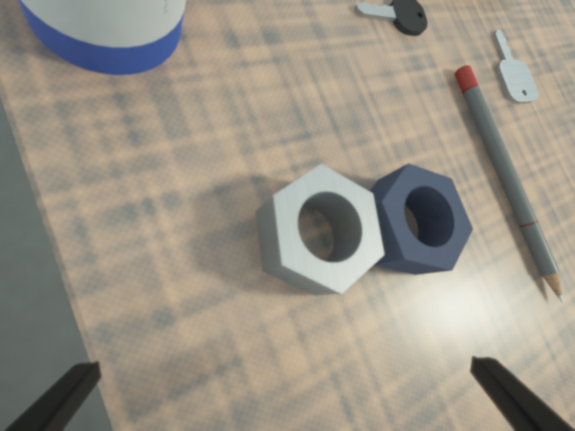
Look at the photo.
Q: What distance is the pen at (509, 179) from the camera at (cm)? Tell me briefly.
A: I'd estimate 17.9 cm.
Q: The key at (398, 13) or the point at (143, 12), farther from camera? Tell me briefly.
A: the key at (398, 13)
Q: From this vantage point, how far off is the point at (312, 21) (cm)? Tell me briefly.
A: Around 16.3 cm.
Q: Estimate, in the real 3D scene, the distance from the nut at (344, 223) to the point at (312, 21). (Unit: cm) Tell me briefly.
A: 9.9 cm or so.
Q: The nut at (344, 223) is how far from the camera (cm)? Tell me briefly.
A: That's 13.1 cm.
